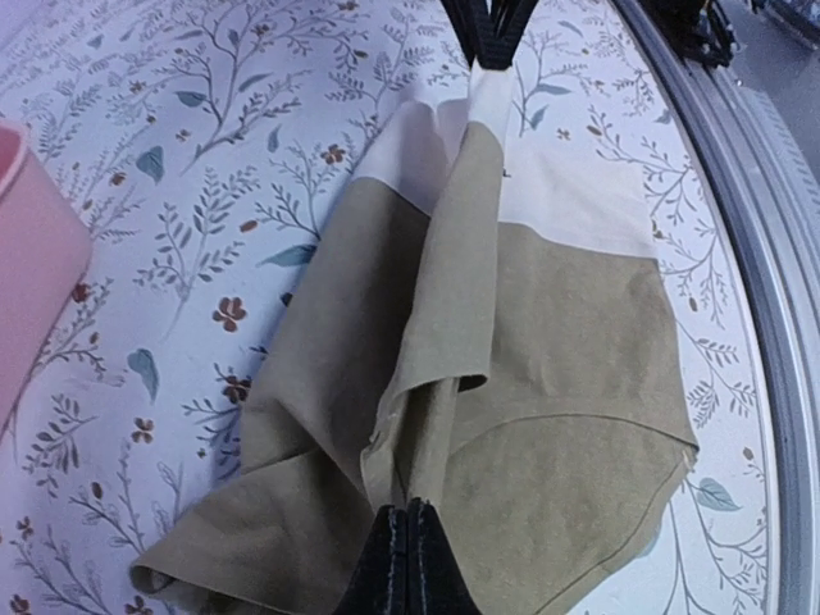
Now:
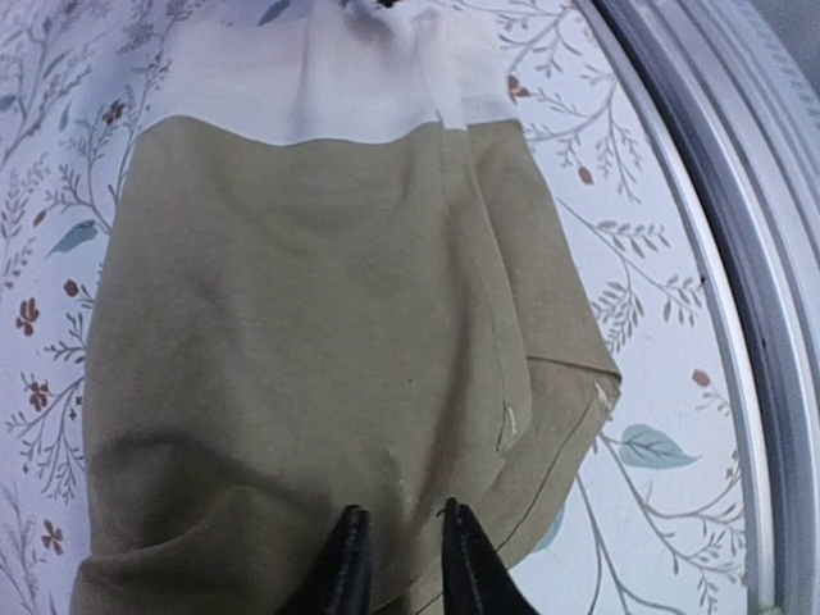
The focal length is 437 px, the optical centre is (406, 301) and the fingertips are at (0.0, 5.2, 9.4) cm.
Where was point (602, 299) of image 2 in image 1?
[695, 391]
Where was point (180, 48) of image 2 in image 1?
[394, 121]
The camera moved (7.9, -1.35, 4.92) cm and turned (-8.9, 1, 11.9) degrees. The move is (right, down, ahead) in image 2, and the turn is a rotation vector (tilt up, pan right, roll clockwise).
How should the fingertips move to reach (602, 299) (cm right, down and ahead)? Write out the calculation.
Match in image 1: (695, 391)
Lens distortion: too large to triangulate
Depth by eye: about 14.0 cm
Right of the camera: about 6.8 cm
Down from the camera: about -0.1 cm
From the fingertips = (right, down, depth) - fingertips = (6.8, -0.1, 14.0) - (0.0, 5.2, 9.4) = (6.8, -5.3, 4.6) cm
Would closing now pinch that exact spot? no
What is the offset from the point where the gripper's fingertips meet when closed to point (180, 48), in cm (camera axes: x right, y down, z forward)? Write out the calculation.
Match in image 1: (394, 121)
Lens distortion: too large to triangulate
Depth by eye: about 17.7 cm
Right of the camera: about -11.6 cm
Down from the camera: about -13.0 cm
From the fingertips = (right, down, depth) - fingertips = (-11.6, -13.0, 17.7) - (0.0, 5.2, 9.4) = (-11.6, -18.2, 8.3) cm
Would closing now pinch that exact spot? no
